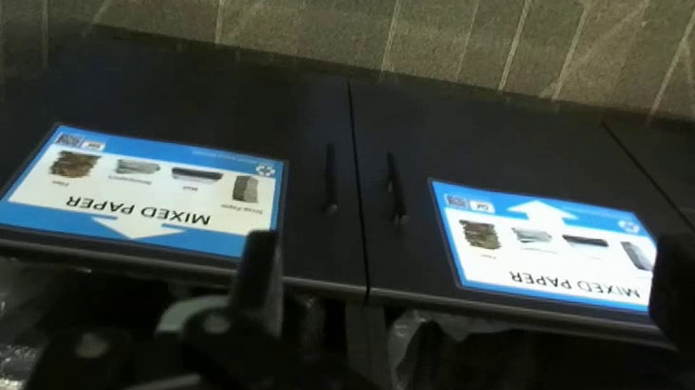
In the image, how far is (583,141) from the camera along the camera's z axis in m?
1.130

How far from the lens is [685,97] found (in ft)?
4.266

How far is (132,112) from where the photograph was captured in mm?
919

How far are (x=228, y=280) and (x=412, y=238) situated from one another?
21.5 centimetres

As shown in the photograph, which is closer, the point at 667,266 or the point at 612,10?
the point at 667,266

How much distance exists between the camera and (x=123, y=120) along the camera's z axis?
89.4 cm

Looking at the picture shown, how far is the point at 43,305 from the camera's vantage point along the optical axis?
2.464 ft

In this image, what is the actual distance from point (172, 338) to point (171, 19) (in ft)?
3.927

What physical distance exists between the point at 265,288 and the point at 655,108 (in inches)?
52.56

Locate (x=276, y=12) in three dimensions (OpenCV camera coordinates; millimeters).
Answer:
(-127, -325, 1220)

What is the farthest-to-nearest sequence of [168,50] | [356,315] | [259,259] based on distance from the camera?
1. [168,50]
2. [356,315]
3. [259,259]

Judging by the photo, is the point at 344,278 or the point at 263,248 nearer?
the point at 263,248

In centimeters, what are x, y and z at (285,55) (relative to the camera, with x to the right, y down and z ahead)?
(-11.3, -25.7, 126.1)

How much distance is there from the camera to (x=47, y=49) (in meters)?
1.267

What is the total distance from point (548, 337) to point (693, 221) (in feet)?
1.146

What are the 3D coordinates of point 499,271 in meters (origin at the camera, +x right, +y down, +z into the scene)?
(0.162, 0.081, 0.752)

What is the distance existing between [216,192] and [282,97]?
31.4cm

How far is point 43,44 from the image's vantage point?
126.0 centimetres

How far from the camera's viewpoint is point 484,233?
818mm

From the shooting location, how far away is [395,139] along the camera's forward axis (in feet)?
3.289

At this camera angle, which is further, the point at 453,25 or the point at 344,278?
the point at 453,25

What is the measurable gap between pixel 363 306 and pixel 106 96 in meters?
0.499

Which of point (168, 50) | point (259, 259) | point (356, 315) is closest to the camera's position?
point (259, 259)
